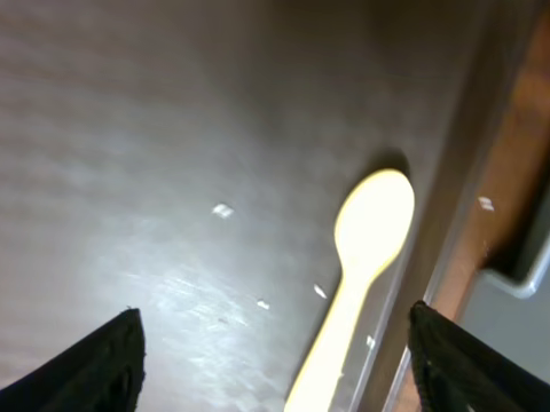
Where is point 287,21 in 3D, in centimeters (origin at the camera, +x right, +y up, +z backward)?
(0.5, 8.1, -16.2)

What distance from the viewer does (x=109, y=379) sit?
7.9cm

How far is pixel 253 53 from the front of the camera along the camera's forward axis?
0.541ft

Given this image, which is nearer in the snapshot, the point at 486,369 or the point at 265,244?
the point at 486,369

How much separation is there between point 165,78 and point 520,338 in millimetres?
200

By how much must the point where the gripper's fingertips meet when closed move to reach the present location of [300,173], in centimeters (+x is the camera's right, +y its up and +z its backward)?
(1.4, 5.0, -8.6)

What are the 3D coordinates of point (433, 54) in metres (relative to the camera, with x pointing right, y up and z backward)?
(0.072, 0.069, -0.169)

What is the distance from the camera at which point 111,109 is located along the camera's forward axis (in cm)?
16.9

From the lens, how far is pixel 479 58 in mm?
170

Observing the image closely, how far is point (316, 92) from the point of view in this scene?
0.561 feet

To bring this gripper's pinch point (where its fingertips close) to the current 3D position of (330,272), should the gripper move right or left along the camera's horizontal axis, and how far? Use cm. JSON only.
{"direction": "right", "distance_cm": 3.1}

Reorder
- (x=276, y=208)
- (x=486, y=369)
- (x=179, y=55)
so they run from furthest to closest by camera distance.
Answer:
(x=276, y=208)
(x=179, y=55)
(x=486, y=369)

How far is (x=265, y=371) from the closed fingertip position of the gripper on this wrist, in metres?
0.134

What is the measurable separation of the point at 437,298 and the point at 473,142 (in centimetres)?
8.6

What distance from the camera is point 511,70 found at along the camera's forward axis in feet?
0.566

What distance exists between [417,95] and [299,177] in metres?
0.067

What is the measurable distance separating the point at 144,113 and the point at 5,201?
0.083 metres

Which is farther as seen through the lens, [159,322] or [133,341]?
[159,322]

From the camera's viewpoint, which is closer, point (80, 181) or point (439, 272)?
point (80, 181)

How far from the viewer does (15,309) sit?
0.643 feet

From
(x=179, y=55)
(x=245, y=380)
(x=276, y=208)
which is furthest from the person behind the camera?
(x=245, y=380)

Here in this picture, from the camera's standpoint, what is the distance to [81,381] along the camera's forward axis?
68 mm

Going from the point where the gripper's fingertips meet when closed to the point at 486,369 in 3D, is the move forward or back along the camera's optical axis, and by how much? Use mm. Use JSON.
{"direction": "back", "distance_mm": 31}

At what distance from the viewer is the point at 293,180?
0.182 metres

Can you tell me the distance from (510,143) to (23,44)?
0.755ft

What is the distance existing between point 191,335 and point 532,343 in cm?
16.5

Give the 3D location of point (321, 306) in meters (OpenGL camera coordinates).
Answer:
(0.025, -0.054, -0.203)
